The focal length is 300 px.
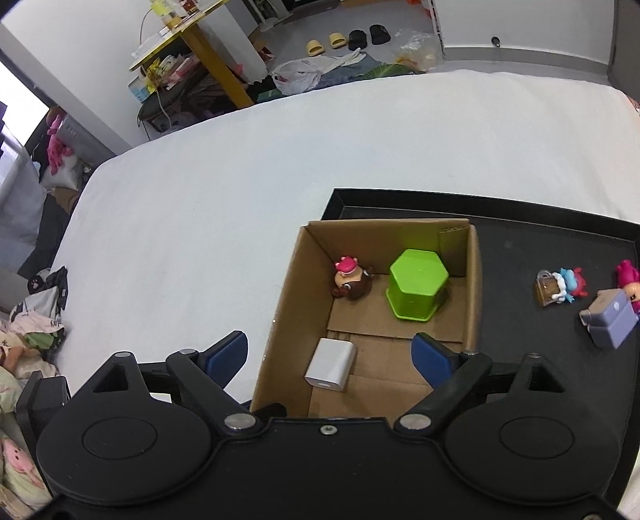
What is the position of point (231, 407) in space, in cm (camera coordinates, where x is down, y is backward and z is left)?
(3.3, -6.1, 2.3)

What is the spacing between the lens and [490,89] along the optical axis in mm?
386

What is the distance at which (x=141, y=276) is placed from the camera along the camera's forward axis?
0.513 metres

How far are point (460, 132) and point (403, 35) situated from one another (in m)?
1.035

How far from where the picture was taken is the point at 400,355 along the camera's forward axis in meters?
0.276

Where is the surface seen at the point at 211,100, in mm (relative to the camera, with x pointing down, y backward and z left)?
(-881, -1334, 632)

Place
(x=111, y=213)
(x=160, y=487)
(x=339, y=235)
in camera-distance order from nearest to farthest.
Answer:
(x=160, y=487)
(x=339, y=235)
(x=111, y=213)

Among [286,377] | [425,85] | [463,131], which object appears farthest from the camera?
[425,85]

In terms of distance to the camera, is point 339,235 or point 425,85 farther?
point 425,85

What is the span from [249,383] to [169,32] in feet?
4.280

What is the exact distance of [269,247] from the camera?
40.9 cm

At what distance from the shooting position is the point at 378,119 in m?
0.444

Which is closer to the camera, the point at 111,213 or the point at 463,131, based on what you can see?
the point at 463,131

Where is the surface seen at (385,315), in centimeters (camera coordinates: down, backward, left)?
(5.1, -29.7, -5.6)

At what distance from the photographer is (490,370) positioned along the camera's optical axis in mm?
80

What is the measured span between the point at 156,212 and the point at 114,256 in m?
0.176

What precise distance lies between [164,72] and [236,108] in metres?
0.478

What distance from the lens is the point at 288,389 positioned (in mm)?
251

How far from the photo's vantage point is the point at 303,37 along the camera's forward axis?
1.720 meters

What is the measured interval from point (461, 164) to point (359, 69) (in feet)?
4.079

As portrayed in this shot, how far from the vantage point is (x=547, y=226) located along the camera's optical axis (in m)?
0.274

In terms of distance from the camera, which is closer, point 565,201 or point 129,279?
point 565,201

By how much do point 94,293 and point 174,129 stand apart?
3.450ft
